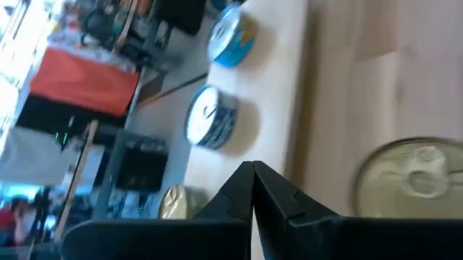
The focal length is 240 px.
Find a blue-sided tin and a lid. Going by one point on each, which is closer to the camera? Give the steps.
Blue-sided tin: at (213, 109), depth ≈ 29.3 cm
Lid: at (409, 181), depth ≈ 17.8 cm
Compare the depths: 17.8 < 29.3
Answer: lid
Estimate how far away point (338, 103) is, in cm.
24.5
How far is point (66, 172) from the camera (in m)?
2.548
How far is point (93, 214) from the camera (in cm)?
263.0
